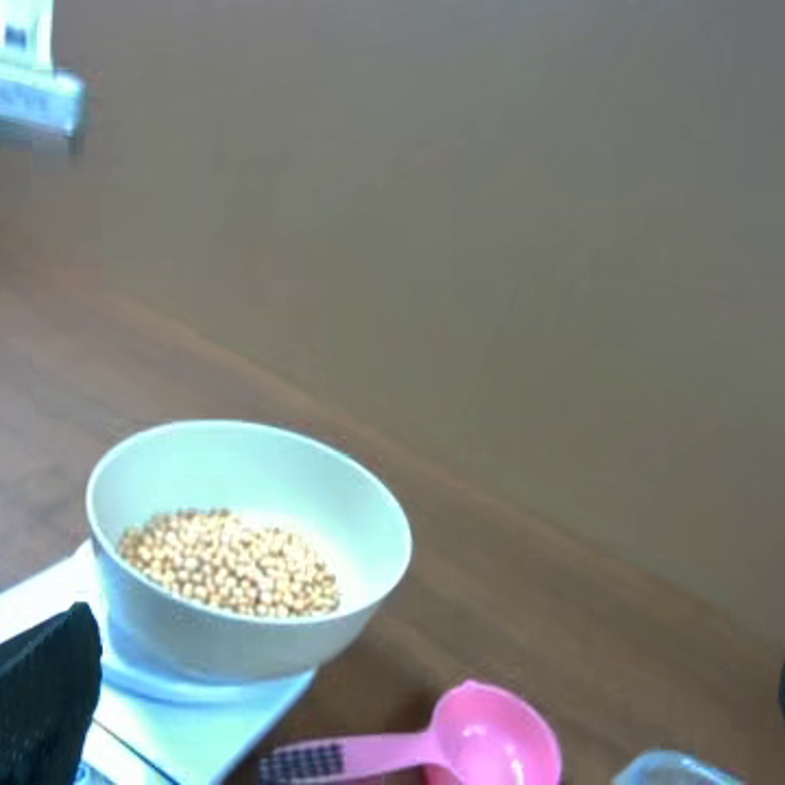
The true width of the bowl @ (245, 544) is 0.16 m.
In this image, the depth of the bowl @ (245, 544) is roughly 0.40 m.
